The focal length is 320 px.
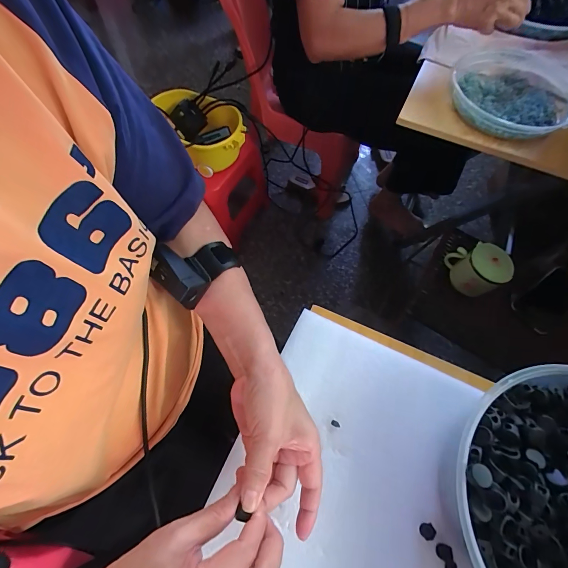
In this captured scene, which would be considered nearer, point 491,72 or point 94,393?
point 94,393

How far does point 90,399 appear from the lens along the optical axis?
26.6cm

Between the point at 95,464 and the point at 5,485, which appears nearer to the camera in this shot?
the point at 5,485

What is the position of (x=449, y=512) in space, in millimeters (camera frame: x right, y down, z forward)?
(172, 238, 330)

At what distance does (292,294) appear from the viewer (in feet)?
3.581

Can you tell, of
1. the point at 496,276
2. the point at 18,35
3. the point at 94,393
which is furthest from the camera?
the point at 496,276

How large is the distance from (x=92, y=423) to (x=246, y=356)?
14.4 centimetres

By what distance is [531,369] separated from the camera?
1.036 feet

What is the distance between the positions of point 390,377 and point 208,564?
0.263 metres

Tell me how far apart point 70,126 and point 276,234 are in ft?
3.478

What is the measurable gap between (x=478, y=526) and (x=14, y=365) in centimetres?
37.6

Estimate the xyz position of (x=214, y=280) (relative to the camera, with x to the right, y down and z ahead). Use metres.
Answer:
(-0.074, -0.004, 0.338)

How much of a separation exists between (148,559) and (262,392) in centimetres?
14.0

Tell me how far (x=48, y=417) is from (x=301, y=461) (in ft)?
0.684

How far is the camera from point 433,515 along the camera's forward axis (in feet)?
1.087

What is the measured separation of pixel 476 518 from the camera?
0.266 metres

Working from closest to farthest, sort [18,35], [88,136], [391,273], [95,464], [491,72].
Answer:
[18,35], [88,136], [95,464], [491,72], [391,273]

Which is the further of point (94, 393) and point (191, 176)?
point (191, 176)

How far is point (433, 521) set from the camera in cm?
33.0

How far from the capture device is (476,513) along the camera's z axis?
266mm

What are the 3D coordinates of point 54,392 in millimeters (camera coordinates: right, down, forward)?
(-169, 80, 234)

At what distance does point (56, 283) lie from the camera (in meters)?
0.211

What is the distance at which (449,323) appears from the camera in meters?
0.671
